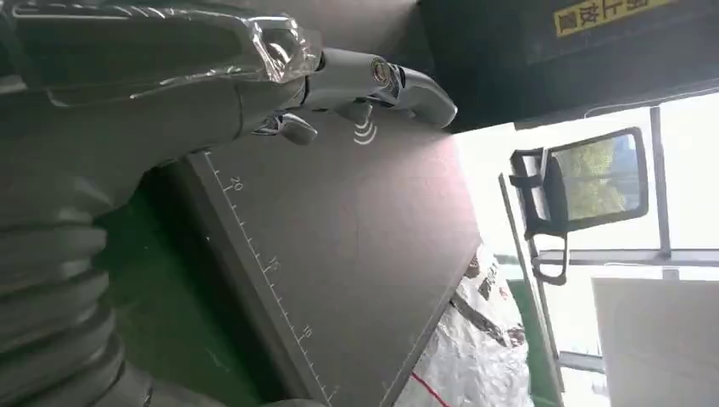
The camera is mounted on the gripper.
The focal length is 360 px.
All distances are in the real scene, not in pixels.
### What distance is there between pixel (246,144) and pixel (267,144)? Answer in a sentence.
The 3D distance between pixel (246,144) and pixel (267,144) comes to 0.015 m.

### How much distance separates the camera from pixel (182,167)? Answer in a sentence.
From the lens, pixel (182,167) is about 0.169 m away.

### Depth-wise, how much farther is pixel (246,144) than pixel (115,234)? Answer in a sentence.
The range offset of pixel (246,144) beyond pixel (115,234) is 0.035 m.

